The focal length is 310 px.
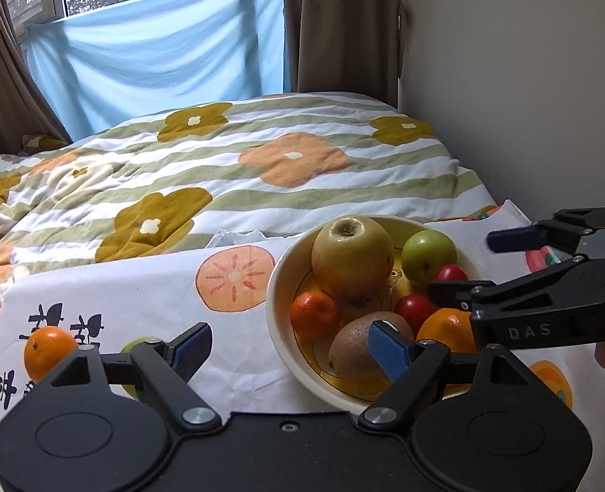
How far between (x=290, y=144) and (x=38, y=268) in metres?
0.772

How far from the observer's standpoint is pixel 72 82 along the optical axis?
104.2cm

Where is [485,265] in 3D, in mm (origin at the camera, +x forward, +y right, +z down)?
(301, 206, 20)

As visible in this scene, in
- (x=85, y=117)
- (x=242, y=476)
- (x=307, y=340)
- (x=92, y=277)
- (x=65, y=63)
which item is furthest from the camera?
(x=85, y=117)

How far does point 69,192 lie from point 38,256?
0.262 meters

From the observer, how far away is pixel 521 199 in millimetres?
751

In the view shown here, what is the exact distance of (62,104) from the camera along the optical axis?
1.094m

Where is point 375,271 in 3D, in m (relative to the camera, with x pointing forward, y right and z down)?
(0.241, 0.059, 0.020)

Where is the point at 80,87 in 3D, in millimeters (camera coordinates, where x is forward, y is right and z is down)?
(1082, -1096, -811)

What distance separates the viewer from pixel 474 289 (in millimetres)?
152

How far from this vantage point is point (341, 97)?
1154 mm

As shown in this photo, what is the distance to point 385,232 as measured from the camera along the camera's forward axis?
9.98 inches

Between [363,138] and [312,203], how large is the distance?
1.185 ft

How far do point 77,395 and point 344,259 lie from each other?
0.678 feet

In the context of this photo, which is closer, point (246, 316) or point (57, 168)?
point (246, 316)

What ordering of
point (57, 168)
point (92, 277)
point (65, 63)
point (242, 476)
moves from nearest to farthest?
1. point (242, 476)
2. point (92, 277)
3. point (57, 168)
4. point (65, 63)

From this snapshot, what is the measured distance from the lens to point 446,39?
0.846 m

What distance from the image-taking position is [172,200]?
685 millimetres

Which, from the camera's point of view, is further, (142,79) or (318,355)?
(142,79)

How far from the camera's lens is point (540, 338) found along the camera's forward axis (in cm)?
10.3

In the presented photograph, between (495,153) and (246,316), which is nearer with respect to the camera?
(246,316)

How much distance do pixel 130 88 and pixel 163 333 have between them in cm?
145.7

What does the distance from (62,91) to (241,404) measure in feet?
5.584
